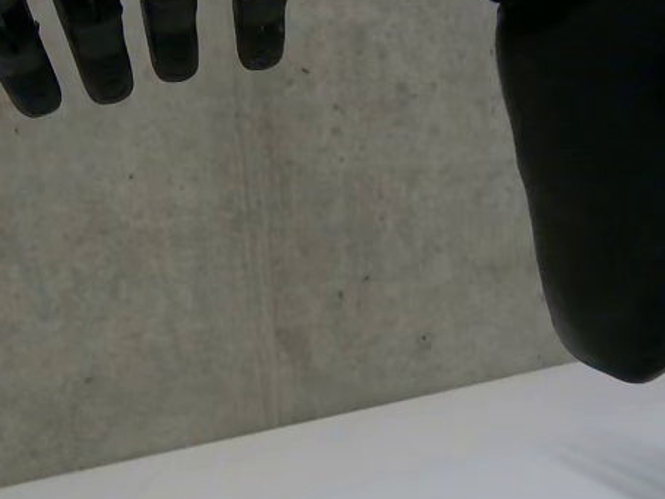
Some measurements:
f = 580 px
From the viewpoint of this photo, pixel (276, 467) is 59.4cm away.
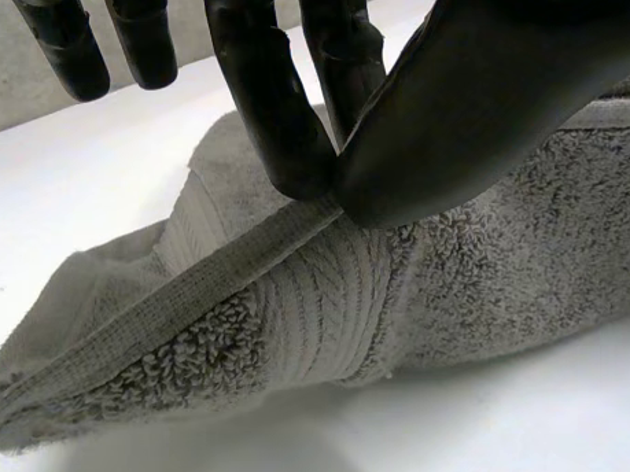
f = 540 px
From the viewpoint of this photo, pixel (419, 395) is 21.8cm away.
